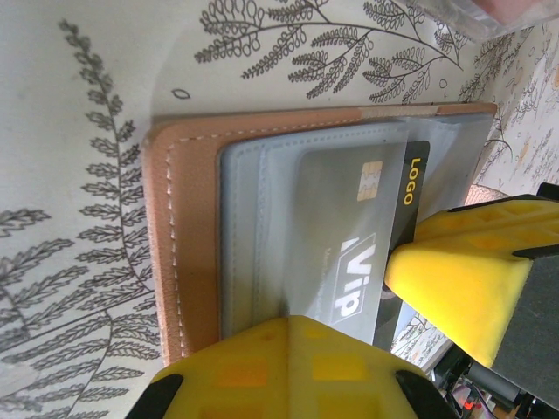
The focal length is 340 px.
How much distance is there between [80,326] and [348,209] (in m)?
0.068

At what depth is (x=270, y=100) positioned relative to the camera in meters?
0.072

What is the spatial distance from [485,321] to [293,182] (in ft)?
0.229

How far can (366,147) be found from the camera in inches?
3.60

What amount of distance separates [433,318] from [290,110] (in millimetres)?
80

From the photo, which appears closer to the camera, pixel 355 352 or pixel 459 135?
pixel 355 352

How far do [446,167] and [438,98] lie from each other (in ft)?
0.104

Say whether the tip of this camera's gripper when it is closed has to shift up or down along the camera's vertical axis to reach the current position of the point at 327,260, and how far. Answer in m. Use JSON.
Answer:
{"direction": "up", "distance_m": 0.020}

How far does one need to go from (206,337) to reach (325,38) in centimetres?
7.4

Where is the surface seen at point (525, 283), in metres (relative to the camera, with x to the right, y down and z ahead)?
(0.066, 0.020, 0.091)

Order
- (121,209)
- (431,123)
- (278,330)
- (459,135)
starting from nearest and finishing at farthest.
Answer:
(121,209) → (278,330) → (431,123) → (459,135)

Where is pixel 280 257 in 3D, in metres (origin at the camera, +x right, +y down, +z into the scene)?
(0.000, 0.011, 0.083)

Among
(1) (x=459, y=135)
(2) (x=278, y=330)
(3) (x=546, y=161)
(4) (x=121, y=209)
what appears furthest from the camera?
(3) (x=546, y=161)

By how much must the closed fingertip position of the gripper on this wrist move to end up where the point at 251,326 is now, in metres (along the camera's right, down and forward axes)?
(-0.010, -0.005, -0.008)

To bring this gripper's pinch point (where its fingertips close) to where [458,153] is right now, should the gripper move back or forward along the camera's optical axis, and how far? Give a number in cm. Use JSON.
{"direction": "forward", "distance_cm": 5.3}

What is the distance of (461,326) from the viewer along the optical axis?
10.1cm

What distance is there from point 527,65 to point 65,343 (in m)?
0.228

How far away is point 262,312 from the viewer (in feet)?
0.283

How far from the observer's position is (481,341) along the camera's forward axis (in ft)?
0.321

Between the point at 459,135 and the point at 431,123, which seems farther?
the point at 459,135

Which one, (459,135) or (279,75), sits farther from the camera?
(459,135)

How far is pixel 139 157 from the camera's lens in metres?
0.058

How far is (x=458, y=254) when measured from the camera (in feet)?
0.331

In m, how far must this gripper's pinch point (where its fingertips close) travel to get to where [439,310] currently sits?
0.049

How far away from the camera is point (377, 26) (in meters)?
0.086

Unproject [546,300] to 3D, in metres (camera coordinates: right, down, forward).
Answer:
(0.072, 0.025, 0.091)

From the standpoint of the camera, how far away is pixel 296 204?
0.081m
